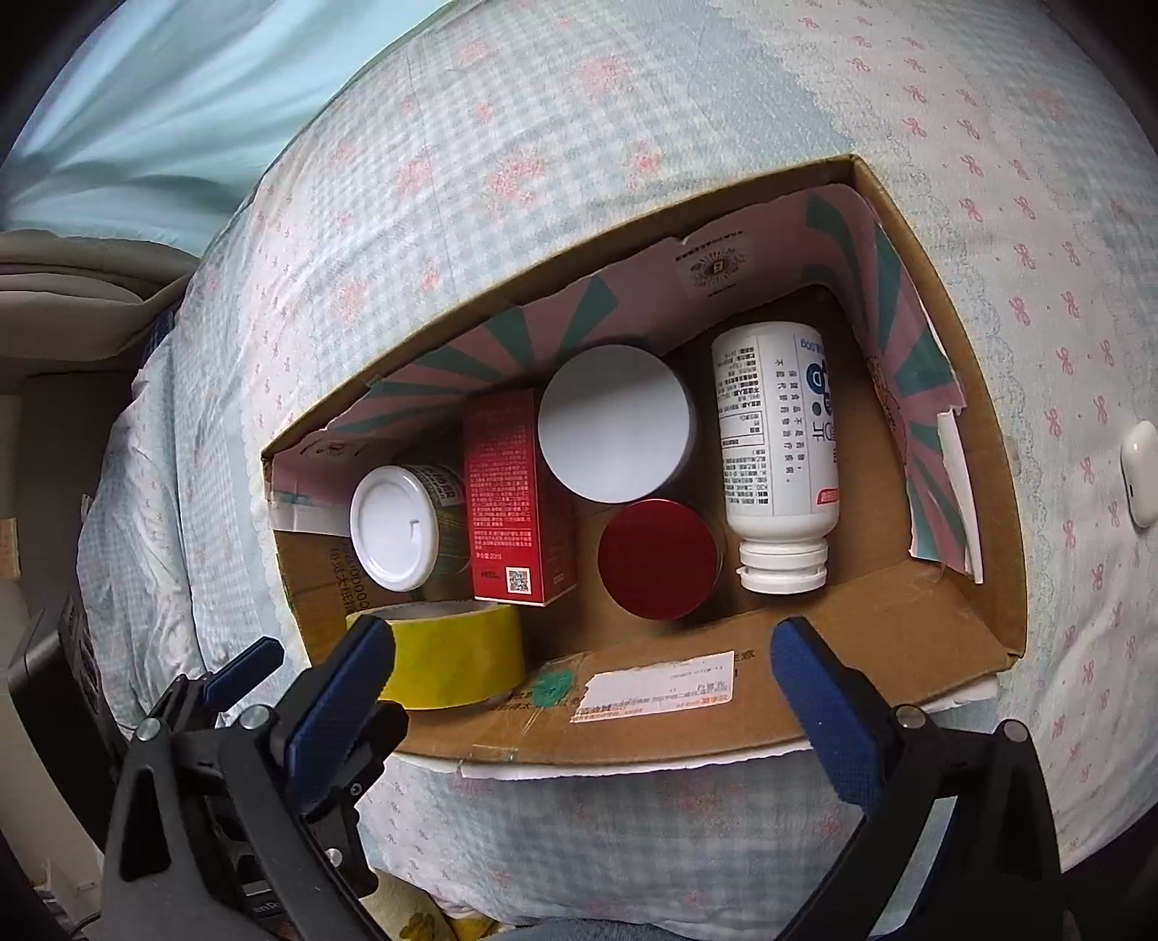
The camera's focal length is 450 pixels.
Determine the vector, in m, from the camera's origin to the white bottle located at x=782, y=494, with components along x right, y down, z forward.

(0.073, 0.001, 0.150)

